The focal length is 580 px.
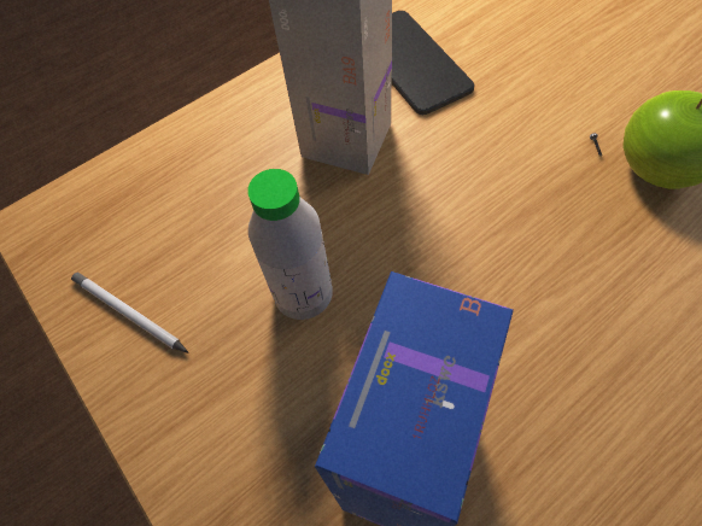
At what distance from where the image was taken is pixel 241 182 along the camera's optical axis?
534 millimetres

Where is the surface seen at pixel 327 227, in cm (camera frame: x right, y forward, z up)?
(-2.0, 50.6, 3.2)

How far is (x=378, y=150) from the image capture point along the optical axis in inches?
21.14

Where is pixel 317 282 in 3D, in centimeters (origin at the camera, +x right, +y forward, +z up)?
(-2.4, 42.5, -1.4)

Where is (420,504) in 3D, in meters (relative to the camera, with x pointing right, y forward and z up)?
(0.028, 0.238, -0.098)

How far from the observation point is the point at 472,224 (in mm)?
499

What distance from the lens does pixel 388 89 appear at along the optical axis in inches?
20.04

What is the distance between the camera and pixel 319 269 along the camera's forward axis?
413 millimetres

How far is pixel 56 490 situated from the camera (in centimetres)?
106.9

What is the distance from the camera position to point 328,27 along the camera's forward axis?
394mm

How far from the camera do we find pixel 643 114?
47.0 centimetres

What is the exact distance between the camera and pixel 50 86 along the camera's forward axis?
1.565 metres
